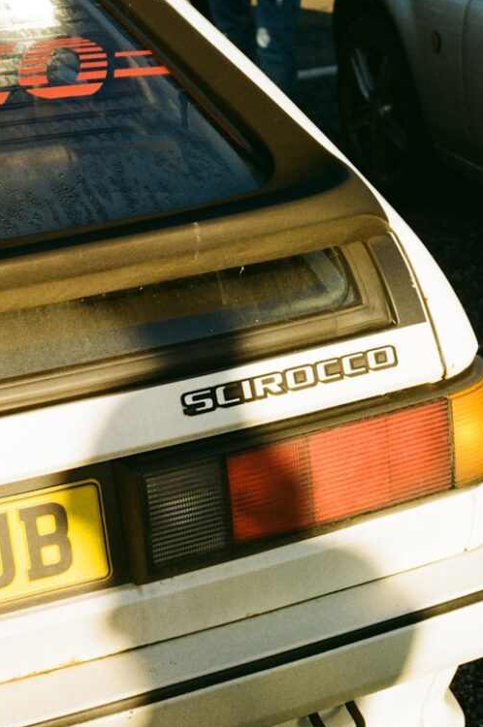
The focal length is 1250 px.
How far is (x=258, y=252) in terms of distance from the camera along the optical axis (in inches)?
68.4

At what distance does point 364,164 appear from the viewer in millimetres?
5321

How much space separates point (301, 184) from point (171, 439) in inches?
17.2

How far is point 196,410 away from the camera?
69.0 inches

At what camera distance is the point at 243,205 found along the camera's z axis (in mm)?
1825

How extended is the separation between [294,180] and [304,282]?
0.16 m

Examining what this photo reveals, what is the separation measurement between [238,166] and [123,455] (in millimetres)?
571

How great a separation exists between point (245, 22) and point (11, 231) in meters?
3.93

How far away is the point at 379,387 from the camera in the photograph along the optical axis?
1850mm

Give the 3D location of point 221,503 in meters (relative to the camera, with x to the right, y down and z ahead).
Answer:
(-0.03, 0.20, 1.81)

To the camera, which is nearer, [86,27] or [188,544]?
[188,544]

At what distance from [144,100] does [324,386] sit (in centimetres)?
73

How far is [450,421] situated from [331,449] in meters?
0.21

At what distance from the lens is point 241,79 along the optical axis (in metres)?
2.25

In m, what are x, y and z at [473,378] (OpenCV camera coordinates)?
(0.37, 0.02, 1.96)

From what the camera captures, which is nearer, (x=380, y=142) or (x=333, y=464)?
(x=333, y=464)

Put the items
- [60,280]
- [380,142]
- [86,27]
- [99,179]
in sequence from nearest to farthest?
[60,280]
[99,179]
[86,27]
[380,142]

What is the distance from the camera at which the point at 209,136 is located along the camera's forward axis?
2151 mm

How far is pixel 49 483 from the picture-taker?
1.71m

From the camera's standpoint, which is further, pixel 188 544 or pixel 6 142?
pixel 6 142

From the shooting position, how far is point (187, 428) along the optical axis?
69.0 inches

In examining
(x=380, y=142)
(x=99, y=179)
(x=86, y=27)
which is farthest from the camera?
(x=380, y=142)

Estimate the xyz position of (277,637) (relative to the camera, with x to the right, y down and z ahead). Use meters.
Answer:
(0.05, 0.41, 1.88)
